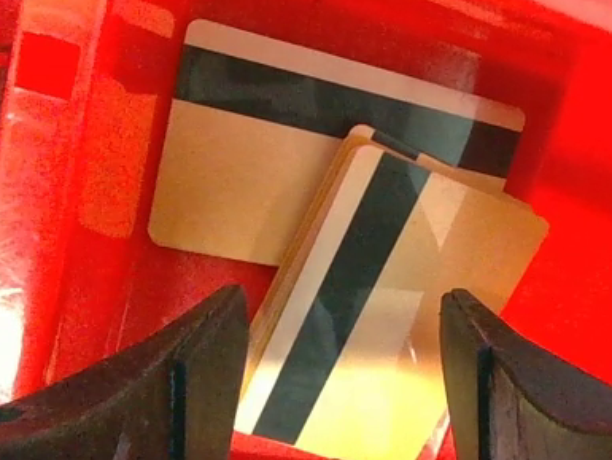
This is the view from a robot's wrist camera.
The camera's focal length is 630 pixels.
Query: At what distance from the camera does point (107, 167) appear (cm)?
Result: Approx. 12 cm.
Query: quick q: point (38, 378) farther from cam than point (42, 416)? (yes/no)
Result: Yes.
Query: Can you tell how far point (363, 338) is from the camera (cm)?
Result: Approx. 16 cm.
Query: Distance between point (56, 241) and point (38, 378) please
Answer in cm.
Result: Approx. 3 cm.
